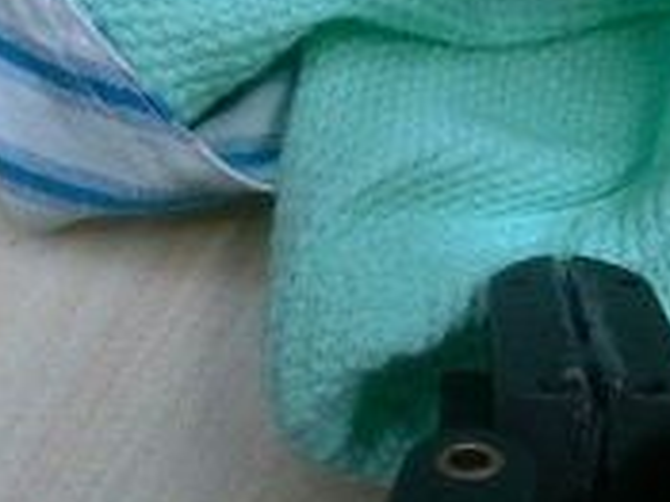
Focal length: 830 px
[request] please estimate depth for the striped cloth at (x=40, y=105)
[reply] 3.8 inches.
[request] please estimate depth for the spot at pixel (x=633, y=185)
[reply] 3.9 inches.
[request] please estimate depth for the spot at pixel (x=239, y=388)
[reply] 4.4 inches.
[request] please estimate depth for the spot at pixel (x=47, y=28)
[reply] 3.7 inches.
